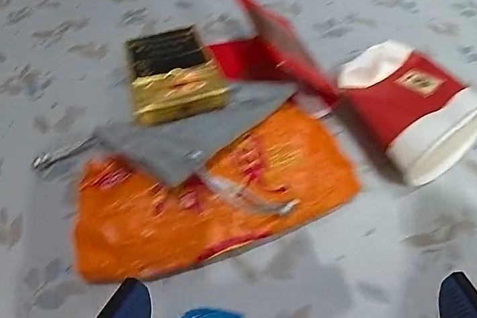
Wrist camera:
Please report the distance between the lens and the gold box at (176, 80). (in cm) It's about 24 cm away.
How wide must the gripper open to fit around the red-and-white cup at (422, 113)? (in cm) Close to 9 cm.
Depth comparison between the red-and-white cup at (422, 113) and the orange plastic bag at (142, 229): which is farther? The red-and-white cup is more distant.
